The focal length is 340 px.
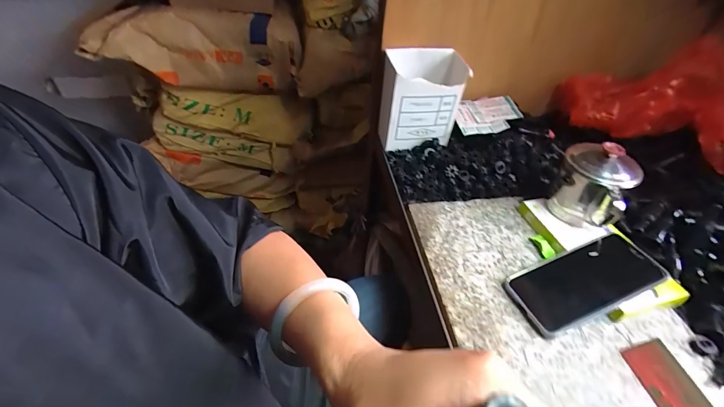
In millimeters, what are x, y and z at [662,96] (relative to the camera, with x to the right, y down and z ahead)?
(466, -165, 523)

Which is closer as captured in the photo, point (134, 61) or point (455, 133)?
point (455, 133)

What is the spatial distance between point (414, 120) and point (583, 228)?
0.952ft

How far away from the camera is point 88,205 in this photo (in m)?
0.19

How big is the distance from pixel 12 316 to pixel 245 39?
89.8cm

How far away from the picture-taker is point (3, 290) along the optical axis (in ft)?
0.47

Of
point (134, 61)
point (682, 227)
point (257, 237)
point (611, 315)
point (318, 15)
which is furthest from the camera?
point (318, 15)

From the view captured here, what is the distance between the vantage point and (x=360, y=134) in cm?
118.7

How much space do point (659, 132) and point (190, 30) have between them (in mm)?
1026

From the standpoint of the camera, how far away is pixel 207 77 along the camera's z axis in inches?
35.04

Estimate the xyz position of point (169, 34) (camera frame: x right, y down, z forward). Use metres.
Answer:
(-0.488, -0.430, 0.854)

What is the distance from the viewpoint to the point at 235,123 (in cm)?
106.0

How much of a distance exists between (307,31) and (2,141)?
101.6cm

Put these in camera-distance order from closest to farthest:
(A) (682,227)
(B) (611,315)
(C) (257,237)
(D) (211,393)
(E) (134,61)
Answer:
(D) (211,393), (C) (257,237), (B) (611,315), (A) (682,227), (E) (134,61)

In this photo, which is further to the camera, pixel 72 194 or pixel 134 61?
pixel 134 61

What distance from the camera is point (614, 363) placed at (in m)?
0.34

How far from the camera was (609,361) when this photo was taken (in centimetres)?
33.6

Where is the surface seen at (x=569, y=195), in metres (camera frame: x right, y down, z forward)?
(0.268, -0.011, 0.435)

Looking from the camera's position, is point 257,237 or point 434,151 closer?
point 257,237

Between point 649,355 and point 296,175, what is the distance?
1.14 metres

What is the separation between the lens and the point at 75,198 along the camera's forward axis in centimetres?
18.1

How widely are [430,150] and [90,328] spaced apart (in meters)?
0.50

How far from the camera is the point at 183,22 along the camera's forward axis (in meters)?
0.83
